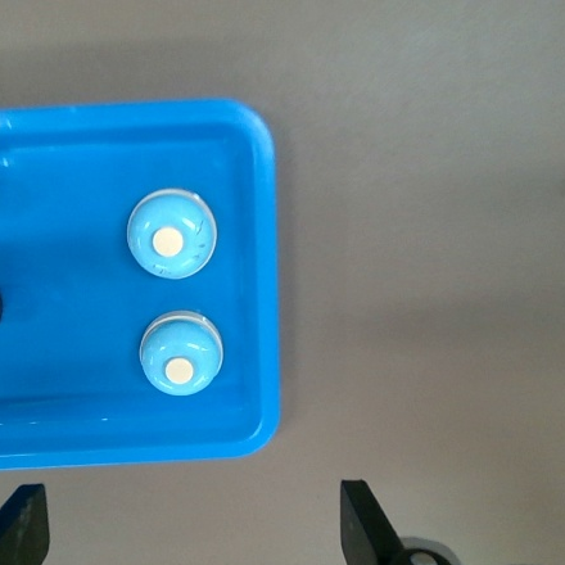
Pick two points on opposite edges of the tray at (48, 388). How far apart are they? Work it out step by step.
Physical size: about 26.6 cm
Edges: (37, 109), (54, 464)
Size in pixels = sqrt((54 - 37)^2 + (464 - 109)^2) = 355 px
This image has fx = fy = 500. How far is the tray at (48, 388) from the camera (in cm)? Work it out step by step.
Depth = focal length * physical size / size in pixels = 500 * 26.6 / 355 = 37.5 cm
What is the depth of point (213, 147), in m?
0.351
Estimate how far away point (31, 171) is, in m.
0.354
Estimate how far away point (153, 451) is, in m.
0.395
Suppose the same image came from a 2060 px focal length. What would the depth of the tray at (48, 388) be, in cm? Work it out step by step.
Depth = focal length * physical size / size in pixels = 2060 * 26.6 / 355 = 154.4 cm
